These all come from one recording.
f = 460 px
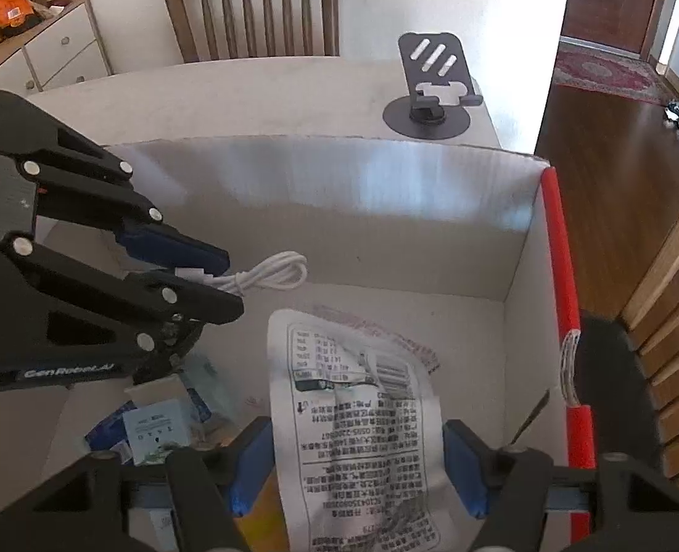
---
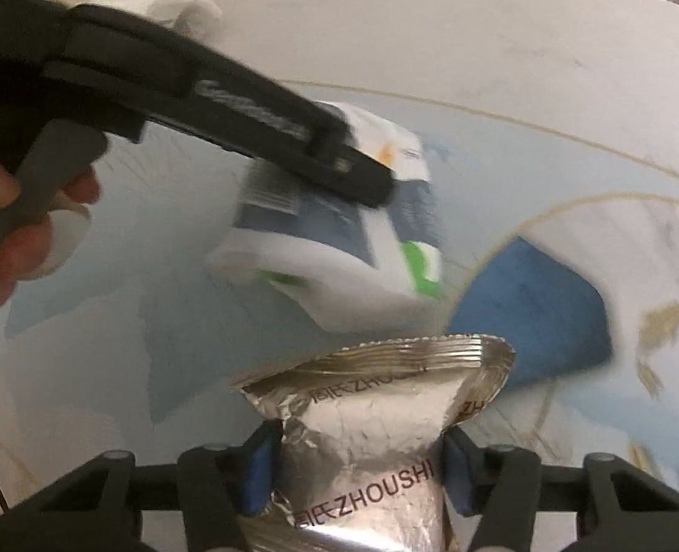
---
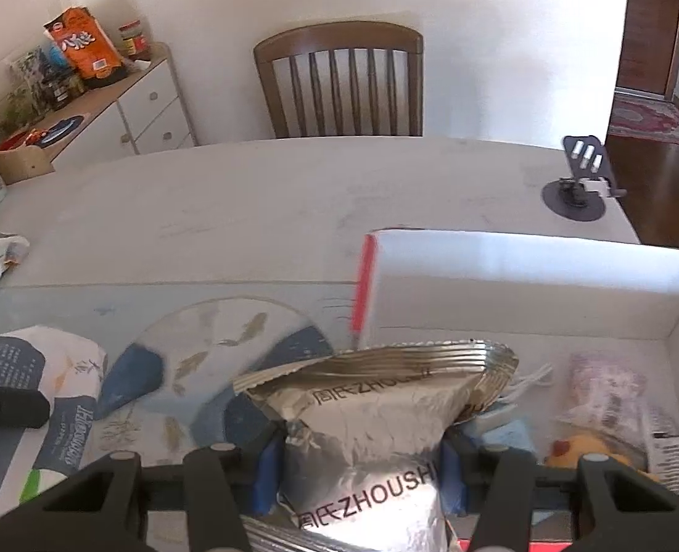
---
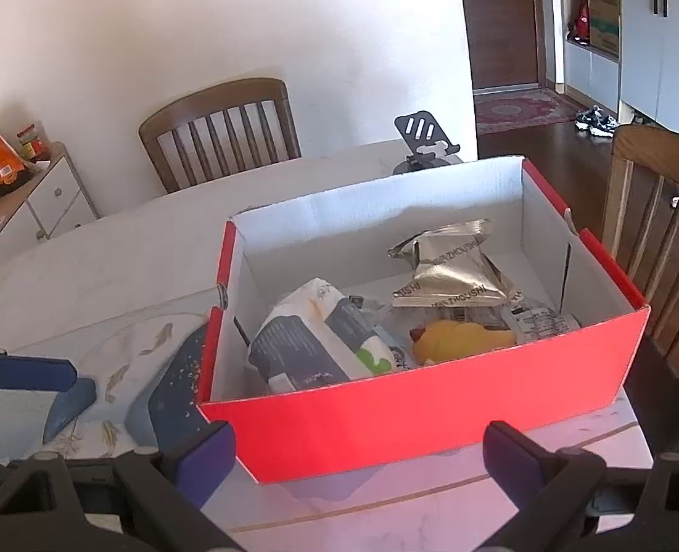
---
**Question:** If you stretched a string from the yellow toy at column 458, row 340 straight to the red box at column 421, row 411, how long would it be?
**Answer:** 2.4 in

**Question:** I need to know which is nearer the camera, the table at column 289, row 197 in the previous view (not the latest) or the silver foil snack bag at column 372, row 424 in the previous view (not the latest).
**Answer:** the silver foil snack bag

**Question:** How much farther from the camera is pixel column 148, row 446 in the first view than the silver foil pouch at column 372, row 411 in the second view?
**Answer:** 2.7 in

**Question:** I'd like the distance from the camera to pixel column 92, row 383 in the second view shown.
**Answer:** 8.1 in

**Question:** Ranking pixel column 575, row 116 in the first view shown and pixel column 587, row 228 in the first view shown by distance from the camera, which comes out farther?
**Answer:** pixel column 575, row 116 in the first view shown

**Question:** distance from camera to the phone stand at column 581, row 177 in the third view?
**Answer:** 17.9 in

